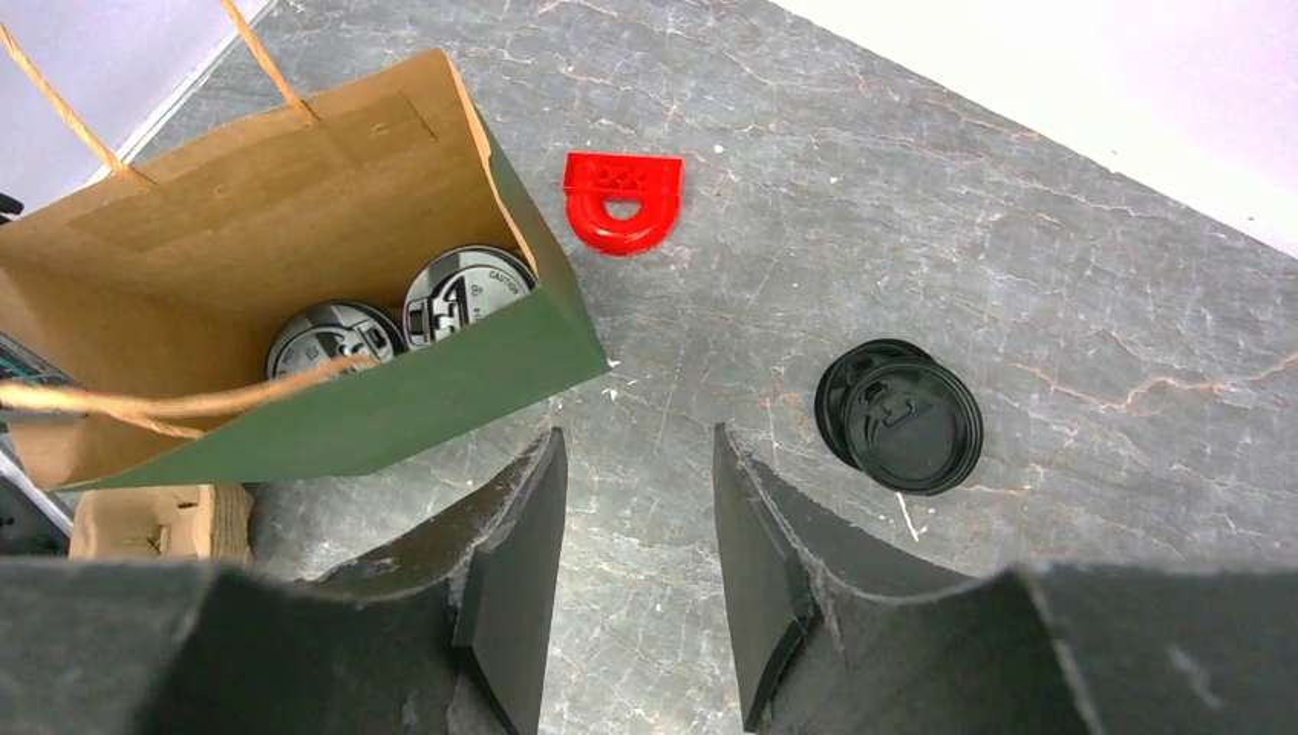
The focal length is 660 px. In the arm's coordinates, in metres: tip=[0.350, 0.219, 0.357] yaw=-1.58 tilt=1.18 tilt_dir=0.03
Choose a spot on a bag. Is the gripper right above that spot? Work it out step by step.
Bag: at (123, 261)
Going straight down, the gripper lands at: (690, 529)
Gap right in the picture ≈ -0.279 m
Gap up in the picture ≈ 0.120 m
Picture right, in the arm's axes = (cos(yaw), sin(yaw)) = (cos(-1.58), sin(-1.58)) = (-0.009, -1.000)
Picture up, in the arm's axes = (-sin(yaw), cos(yaw)) = (1.000, -0.009)
Move = gap right · picture right + gap up · picture up = -0.279 · (-0.009, -1.000) + 0.120 · (1.000, -0.009) = (0.123, 0.278) m
Goal = tip + move = (0.350, 0.219) + (0.123, 0.278) = (0.473, 0.497) m
Length of the move = √(0.123² + 0.278²) = 0.304 m
Lined up (within 0.02 m)? 0.304 ≥ 0.02, so no
